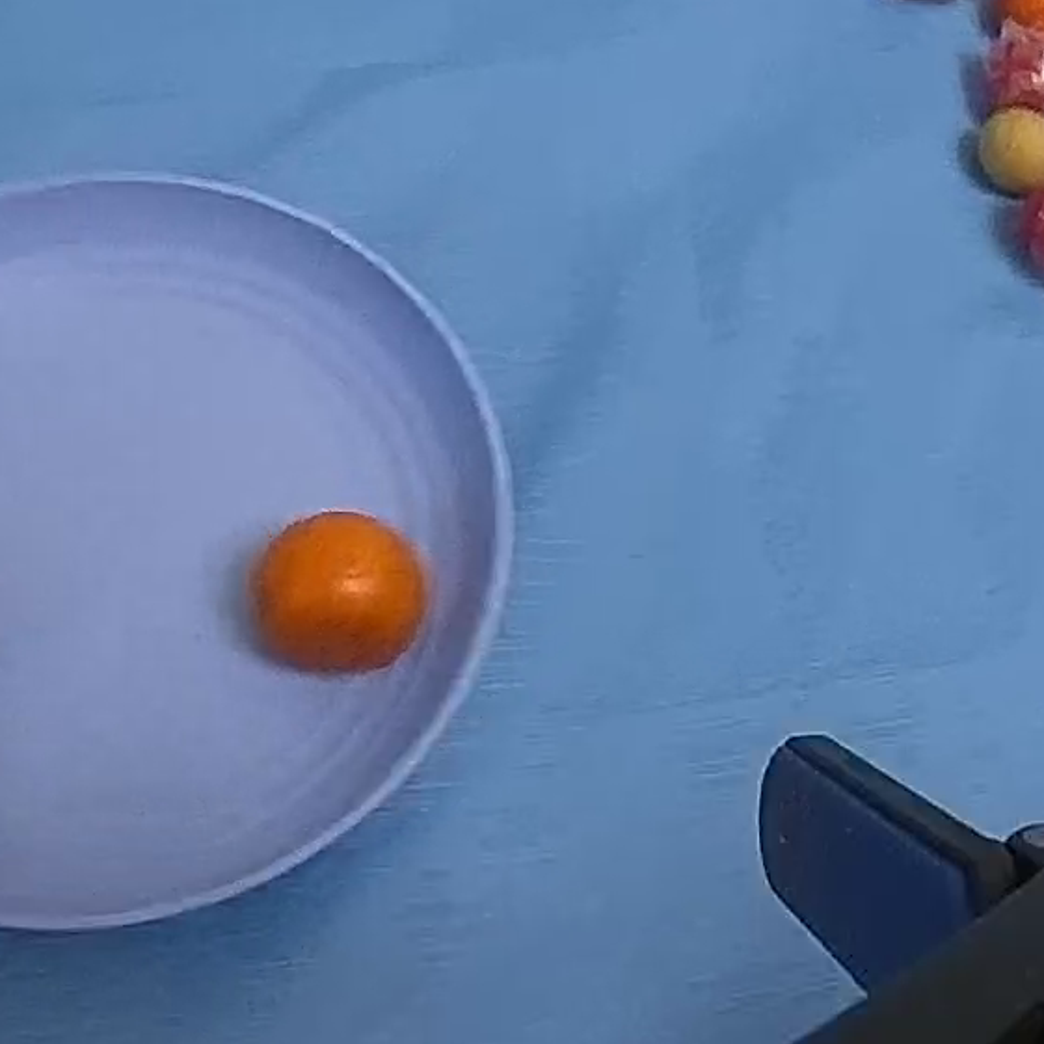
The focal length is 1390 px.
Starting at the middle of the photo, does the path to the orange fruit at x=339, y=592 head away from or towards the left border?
towards
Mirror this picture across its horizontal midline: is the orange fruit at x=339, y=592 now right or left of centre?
left
